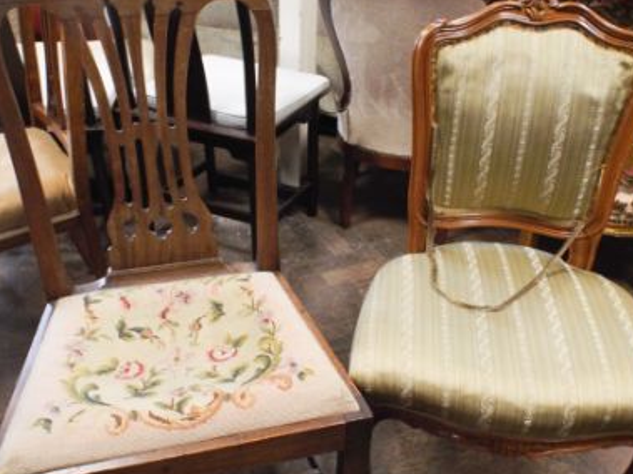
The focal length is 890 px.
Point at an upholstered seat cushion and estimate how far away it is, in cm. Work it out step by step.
Location: (167, 373)
Opposite edges: (17, 406), (314, 339)
Span in the image = √((314 - 17)² + (406 - 339)²) = 304 px
Real span ≈ 41.8 cm
Distance from the camera = focal length · real span / span in the image = 890 · 41.8 / 304 = 122.4 cm
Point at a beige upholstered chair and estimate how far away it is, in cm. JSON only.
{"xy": [490, 299], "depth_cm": 137.0}
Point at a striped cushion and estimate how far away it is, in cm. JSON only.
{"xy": [515, 349], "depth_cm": 127.3}
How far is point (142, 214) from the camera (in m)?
1.383
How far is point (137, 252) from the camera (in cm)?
141.5
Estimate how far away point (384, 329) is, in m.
1.296
